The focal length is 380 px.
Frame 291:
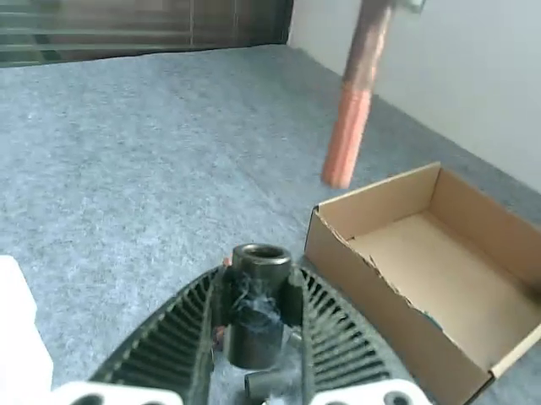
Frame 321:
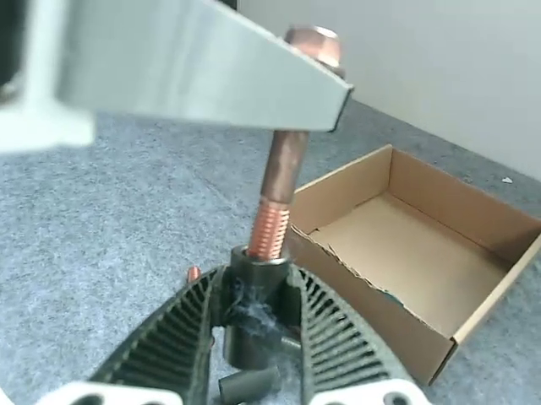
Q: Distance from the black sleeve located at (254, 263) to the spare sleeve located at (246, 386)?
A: 0.137 m.
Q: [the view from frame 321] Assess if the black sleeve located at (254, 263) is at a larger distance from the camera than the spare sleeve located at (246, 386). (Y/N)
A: N.
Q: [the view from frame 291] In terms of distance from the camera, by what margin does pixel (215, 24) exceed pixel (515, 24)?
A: 0.261 m.
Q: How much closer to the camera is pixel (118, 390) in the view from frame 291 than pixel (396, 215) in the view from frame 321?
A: 0.288 m.
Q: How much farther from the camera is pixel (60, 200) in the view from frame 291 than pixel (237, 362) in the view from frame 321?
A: 0.213 m.
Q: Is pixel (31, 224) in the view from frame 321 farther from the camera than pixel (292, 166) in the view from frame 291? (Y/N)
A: N.
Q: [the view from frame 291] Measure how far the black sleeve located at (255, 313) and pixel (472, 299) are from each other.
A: 0.248 m.
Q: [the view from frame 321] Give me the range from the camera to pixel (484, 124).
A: 0.445 m.
